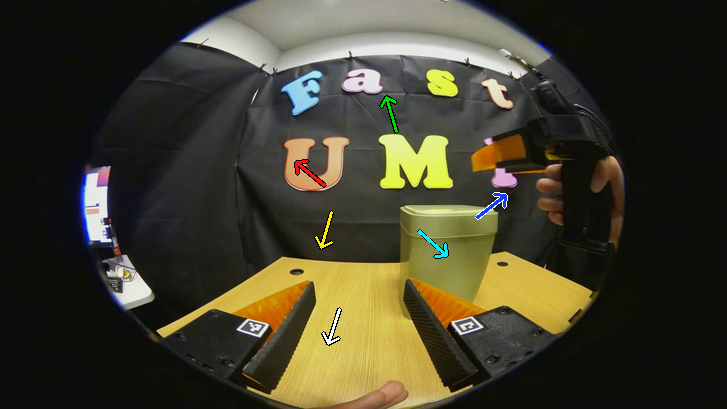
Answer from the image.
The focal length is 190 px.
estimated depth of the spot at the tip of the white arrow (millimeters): 247
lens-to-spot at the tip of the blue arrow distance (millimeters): 692
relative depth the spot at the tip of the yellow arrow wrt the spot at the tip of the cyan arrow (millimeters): 468
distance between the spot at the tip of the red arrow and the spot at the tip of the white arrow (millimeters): 756
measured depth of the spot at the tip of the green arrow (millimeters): 765
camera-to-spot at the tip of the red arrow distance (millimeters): 743
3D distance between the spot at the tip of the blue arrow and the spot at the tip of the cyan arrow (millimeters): 707
